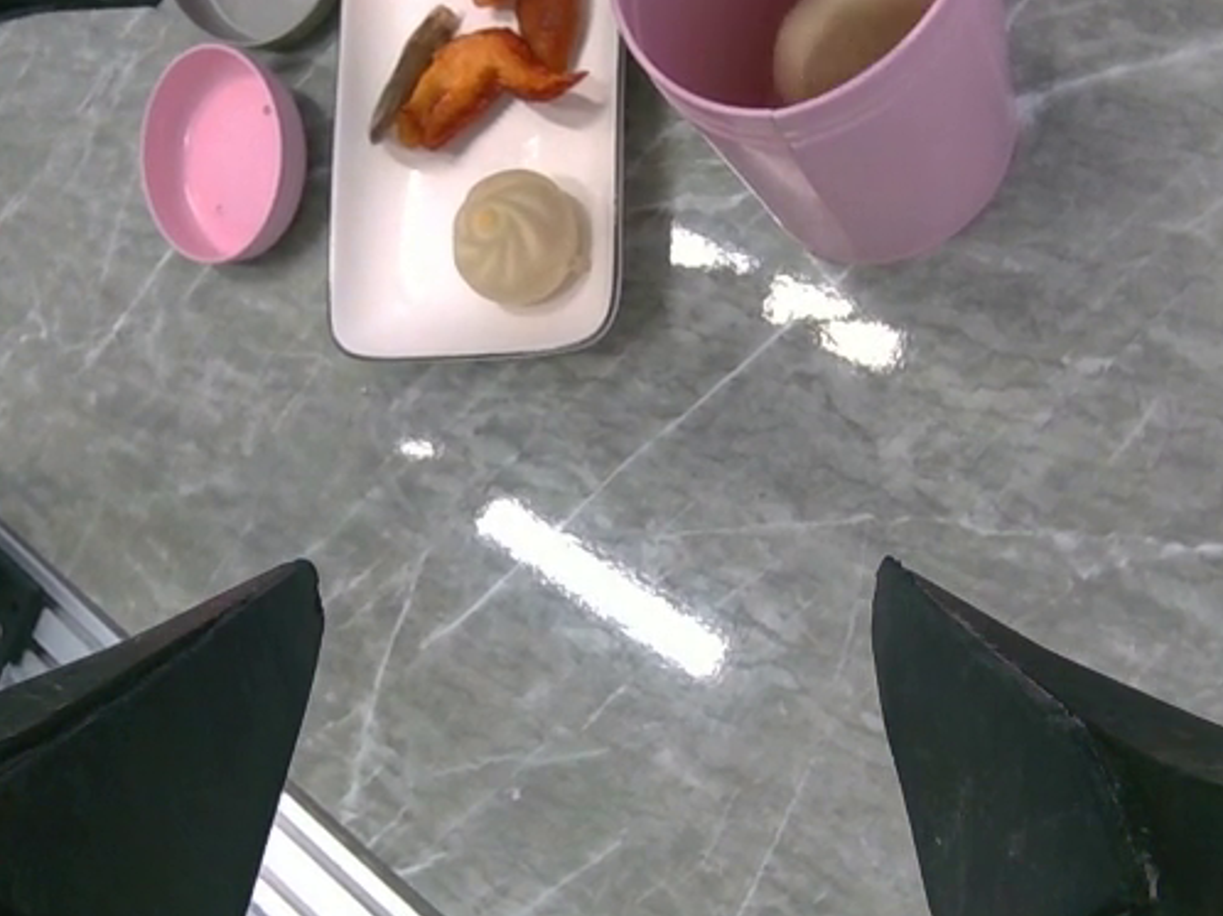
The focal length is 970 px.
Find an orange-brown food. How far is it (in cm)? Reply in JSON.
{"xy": [485, 65], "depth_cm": 44.2}
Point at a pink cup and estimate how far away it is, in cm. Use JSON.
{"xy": [877, 170], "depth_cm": 29.7}
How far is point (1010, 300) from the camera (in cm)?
37.2
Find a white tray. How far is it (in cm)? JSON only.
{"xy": [401, 300], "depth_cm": 47.1}
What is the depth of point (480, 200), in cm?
41.7
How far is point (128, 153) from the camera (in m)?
0.578
